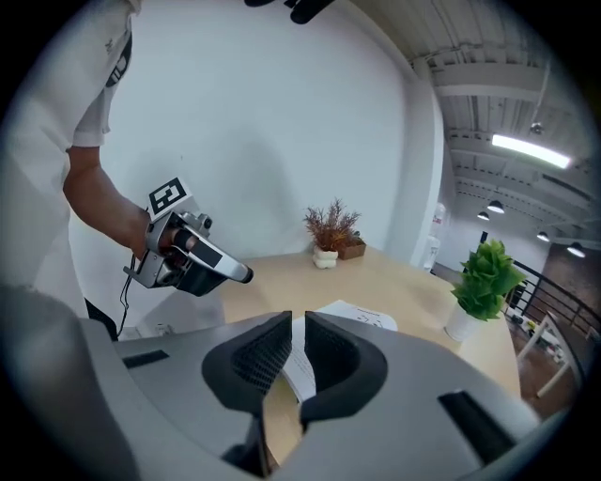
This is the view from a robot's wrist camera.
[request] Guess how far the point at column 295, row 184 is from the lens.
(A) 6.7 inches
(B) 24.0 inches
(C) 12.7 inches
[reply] (B)
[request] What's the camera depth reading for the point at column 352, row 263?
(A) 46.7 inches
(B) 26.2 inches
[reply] (B)
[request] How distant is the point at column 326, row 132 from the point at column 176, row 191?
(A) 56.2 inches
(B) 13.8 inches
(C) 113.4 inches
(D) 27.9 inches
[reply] (D)
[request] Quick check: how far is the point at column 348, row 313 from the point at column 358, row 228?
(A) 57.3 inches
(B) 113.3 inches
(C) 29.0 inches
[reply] (C)
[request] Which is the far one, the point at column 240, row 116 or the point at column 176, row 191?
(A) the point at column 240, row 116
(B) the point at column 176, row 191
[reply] (A)
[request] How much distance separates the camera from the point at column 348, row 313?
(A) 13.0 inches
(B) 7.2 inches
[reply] (A)
